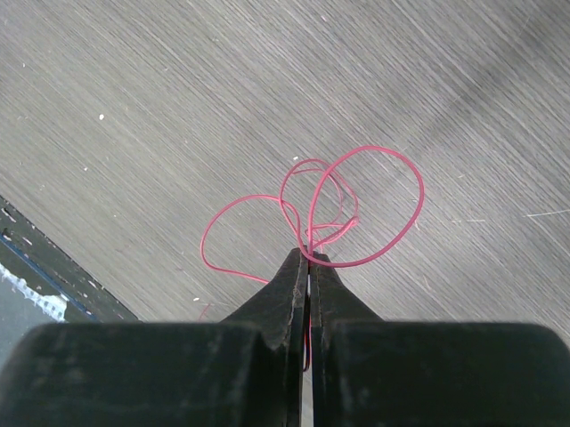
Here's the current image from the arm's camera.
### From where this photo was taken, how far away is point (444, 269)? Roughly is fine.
10in.

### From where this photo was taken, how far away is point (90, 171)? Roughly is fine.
14in.

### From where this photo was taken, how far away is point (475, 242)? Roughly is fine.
10in.

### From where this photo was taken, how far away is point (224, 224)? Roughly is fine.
13in.

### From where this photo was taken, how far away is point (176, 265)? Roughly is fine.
15in.

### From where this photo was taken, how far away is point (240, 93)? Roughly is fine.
11in.

